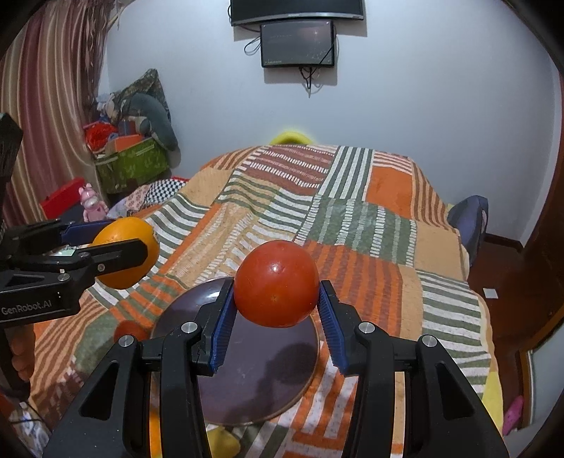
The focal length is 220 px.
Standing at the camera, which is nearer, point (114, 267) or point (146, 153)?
point (114, 267)

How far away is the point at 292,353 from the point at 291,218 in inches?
10.37

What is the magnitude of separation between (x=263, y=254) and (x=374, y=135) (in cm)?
124.8

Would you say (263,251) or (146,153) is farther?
(146,153)

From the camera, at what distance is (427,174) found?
107.4 centimetres

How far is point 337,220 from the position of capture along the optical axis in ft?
1.33

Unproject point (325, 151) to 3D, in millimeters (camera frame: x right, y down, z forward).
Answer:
(137, -229, 567)

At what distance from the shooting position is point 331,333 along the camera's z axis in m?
0.08

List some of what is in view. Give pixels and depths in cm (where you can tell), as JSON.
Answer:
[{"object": "orange", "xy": [128, 278], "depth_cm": 13.1}, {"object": "yellow fruit", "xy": [222, 442]}, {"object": "red tomato", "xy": [277, 284], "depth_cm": 9.3}]

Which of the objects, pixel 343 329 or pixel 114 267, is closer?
pixel 343 329

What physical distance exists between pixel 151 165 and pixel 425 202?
63.41 inches

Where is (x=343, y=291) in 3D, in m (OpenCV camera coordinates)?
(0.090, 0.077, 0.274)

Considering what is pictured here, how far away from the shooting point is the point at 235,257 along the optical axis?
0.33 meters

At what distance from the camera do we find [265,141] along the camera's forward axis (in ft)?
4.20

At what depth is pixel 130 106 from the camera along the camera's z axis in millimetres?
1114

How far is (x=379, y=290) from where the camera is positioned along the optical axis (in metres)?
0.27

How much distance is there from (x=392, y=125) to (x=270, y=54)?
772mm

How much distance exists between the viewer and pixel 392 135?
1021mm
